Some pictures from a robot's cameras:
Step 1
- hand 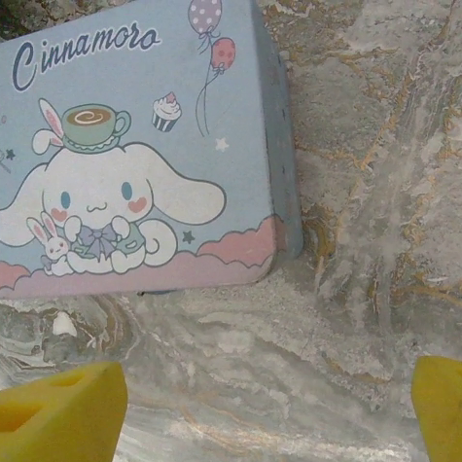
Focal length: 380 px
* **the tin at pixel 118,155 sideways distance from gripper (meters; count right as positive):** -0.07
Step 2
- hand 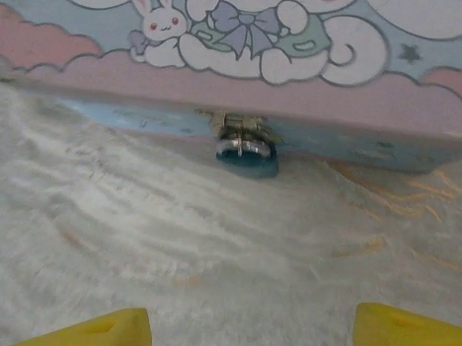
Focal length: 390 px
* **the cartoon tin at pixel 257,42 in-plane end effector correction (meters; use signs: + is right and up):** (+0.00, +0.06)
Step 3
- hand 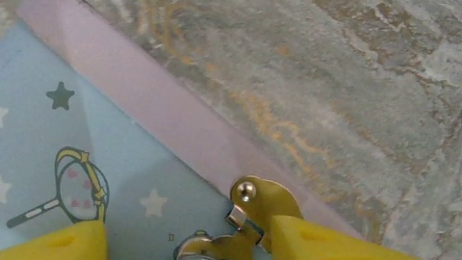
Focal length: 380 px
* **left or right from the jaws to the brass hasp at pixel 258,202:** right
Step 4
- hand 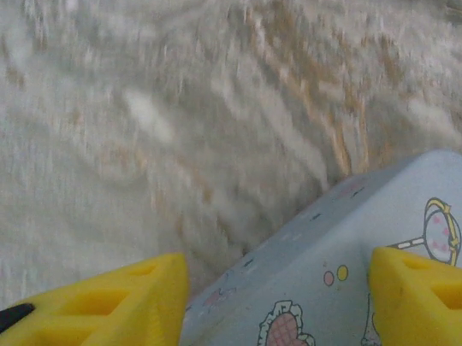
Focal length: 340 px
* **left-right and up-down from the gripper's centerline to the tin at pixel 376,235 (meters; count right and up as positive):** (+0.03, +0.00)
